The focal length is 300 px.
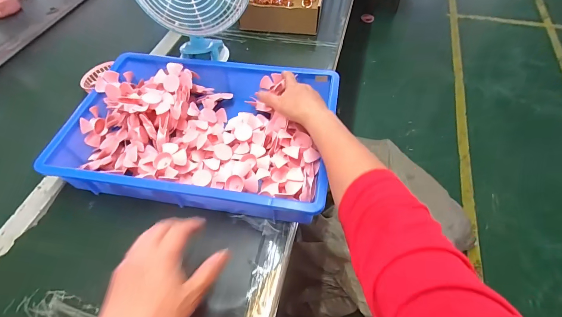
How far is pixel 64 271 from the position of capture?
1.466 feet

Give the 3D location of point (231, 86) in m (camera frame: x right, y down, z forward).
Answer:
(-0.099, -0.145, 0.599)

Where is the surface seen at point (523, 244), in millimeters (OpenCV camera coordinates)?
(863, 306, 1058)

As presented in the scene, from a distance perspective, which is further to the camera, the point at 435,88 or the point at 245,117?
the point at 435,88

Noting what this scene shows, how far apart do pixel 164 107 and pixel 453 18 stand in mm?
1828

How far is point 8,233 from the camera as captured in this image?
454mm

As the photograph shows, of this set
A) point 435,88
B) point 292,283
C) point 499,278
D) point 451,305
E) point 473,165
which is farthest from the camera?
point 435,88

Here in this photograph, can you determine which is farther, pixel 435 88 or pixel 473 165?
pixel 435 88

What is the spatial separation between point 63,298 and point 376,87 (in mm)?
1445

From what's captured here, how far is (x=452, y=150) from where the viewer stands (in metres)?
1.29

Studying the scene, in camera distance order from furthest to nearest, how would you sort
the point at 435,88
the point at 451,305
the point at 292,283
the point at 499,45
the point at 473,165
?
1. the point at 499,45
2. the point at 435,88
3. the point at 473,165
4. the point at 292,283
5. the point at 451,305

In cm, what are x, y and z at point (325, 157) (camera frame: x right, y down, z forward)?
(5.7, -0.2, 38.0)

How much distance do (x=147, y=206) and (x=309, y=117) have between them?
31.7 cm

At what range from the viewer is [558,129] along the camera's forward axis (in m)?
1.31

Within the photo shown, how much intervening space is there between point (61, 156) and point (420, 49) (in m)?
1.81

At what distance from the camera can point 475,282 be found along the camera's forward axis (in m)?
0.23

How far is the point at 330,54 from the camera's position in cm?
68.7

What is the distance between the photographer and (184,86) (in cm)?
54.1

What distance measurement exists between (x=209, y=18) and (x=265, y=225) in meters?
0.37

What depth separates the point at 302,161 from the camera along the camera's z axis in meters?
0.46

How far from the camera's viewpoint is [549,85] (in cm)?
142.2

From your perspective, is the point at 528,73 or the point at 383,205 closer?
the point at 383,205

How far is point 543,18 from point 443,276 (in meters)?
2.13
